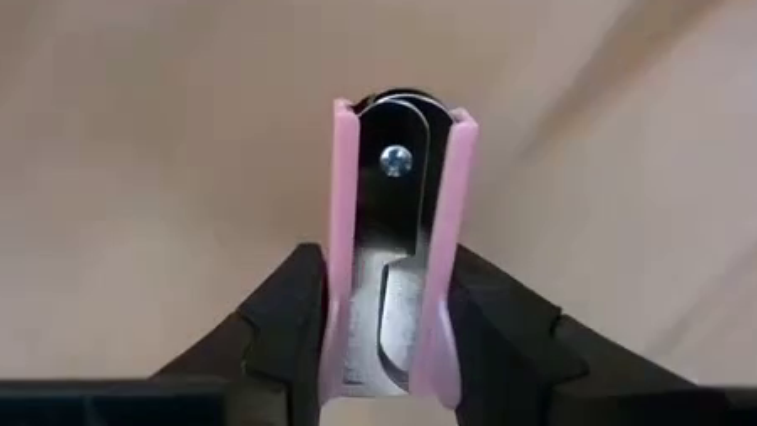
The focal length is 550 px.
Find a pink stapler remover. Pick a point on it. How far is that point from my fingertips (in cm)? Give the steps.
Where the fingertips would meet: at (376, 273), depth ≈ 11.0 cm
Pink stapler remover: at (401, 138), depth ≈ 8.3 cm
Ahead = object depth − fingertip depth = 8.3 − 11.0 = -2.7 cm
Right of the fingertips ≈ 0.1 cm
Down from the fingertips ≈ -2.5 cm
Total distance = √(ahead² + right² + down²) = √((-2.7)² + 0.1² + (-2.5)²) = 3.7 cm
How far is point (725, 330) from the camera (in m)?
0.159
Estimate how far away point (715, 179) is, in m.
0.135
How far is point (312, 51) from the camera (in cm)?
10.4
